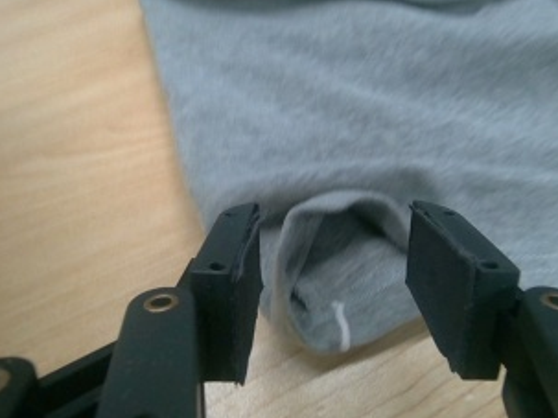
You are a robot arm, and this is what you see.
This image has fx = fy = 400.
Q1. Compute the norm of the vector from the surface at x=133, y=116 to the surface at x=477, y=102. Use centimeters.
A1. Looks like 15.8 cm.

Q2. The surface at x=284, y=23 vs the surface at x=477, y=102: is the first one farther from the camera? (Y/N)
A2. Y

Q3. Is the surface at x=523, y=26 in front of the surface at x=102, y=297, as seen from the camera? (Y/N)
A3. N

Q4. Can you tell if the surface at x=244, y=402 is closer to the camera than the surface at x=133, y=116? (Y/N)
A4. Y

Q5. If I'm looking through this camera, how far away is the surface at x=185, y=67? Use centimeters.
A5. 19.8 cm.

Q6. how far is it the surface at x=185, y=67 to the surface at x=284, y=23
Use centimeters.
A6. Best guess: 5.5 cm.

